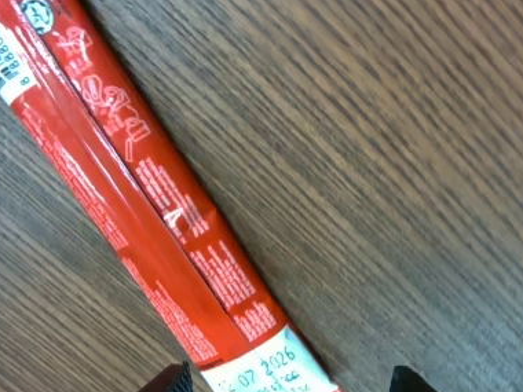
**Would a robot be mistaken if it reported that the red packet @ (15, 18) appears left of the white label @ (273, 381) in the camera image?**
no

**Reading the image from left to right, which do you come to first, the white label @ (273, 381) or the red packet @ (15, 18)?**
the red packet

